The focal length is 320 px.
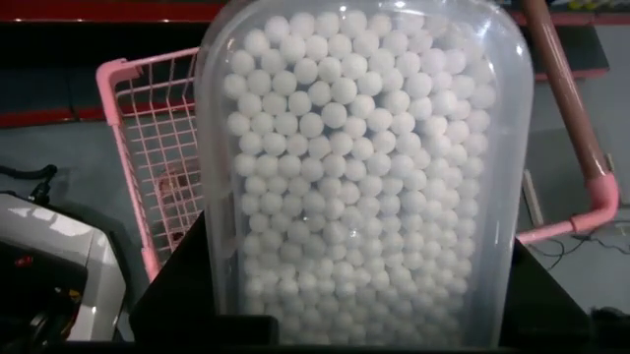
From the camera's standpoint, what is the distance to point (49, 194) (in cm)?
95.4

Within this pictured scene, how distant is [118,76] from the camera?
413 mm

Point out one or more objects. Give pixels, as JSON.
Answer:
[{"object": "clear plastic bead-filled tub", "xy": [365, 167]}]

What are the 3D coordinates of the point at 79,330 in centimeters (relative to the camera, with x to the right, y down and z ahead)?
(-53.3, 35.5, 74.1)

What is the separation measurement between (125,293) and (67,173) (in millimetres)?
426

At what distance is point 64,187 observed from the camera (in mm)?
967

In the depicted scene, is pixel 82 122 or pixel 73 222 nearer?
pixel 73 222

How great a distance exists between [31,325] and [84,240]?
0.21 m

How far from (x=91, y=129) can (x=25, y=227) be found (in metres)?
0.36

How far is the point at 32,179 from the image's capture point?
3.079 ft

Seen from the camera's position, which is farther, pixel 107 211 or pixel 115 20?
pixel 107 211

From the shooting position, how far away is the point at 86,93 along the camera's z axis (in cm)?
93.8

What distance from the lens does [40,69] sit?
906mm

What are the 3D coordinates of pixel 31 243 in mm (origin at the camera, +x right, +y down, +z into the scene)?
(-651, 155, 752)

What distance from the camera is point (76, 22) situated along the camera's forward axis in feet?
2.10

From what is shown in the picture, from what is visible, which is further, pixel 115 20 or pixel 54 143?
pixel 54 143

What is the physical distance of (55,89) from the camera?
91.5cm

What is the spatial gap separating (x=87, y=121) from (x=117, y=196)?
0.809 ft
